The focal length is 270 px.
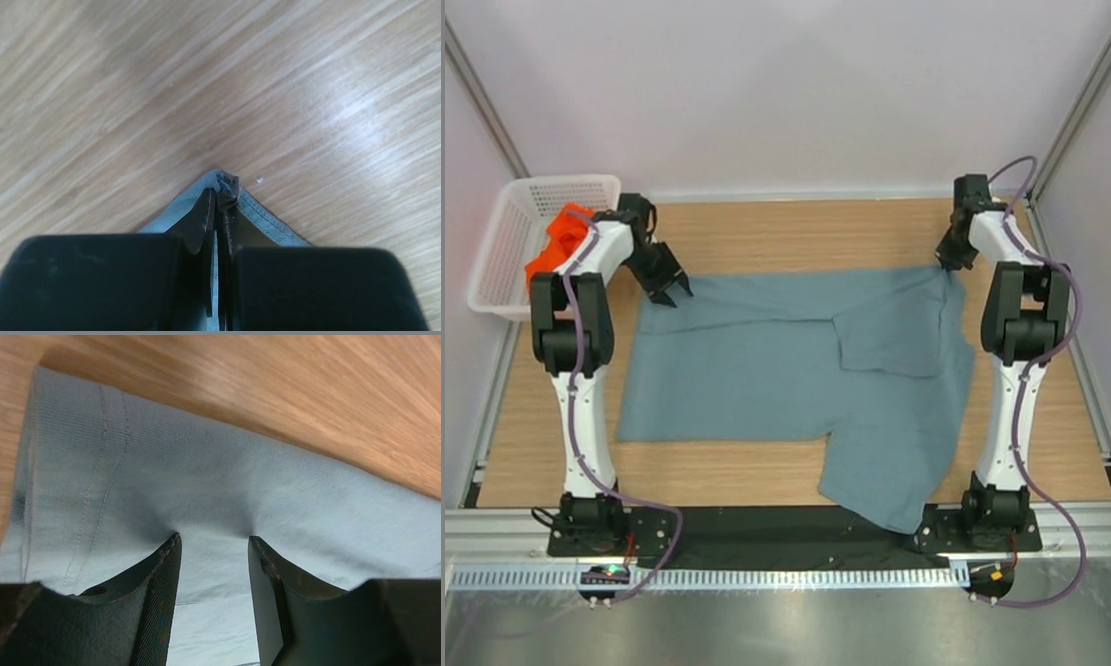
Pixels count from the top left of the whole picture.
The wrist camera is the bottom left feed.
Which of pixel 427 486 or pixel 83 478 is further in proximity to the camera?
pixel 427 486

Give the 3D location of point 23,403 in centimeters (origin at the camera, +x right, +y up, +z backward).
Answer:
(-6.0, 3.0, -8.0)

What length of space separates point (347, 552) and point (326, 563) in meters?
0.021

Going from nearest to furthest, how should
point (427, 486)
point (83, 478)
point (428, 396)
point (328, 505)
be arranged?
point (83, 478) → point (428, 396) → point (328, 505) → point (427, 486)

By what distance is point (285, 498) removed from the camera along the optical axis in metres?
0.152

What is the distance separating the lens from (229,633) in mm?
284

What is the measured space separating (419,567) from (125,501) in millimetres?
367

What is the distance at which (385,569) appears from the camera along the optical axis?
0.294 metres

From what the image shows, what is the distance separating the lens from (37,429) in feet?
0.281

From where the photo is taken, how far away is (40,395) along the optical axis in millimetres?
80

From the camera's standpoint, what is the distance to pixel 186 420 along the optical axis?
0.336 feet

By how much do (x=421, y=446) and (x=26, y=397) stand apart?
0.669ft

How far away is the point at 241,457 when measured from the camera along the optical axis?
4.82 inches

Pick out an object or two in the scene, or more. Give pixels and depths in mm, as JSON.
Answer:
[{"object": "cloth", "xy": [207, 480], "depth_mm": 125}]

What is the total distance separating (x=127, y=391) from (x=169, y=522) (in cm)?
6.7

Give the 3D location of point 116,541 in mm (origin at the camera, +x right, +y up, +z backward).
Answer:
(-51, -20, -131)

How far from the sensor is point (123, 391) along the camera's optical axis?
0.088 metres

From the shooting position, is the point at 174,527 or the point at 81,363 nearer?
the point at 81,363
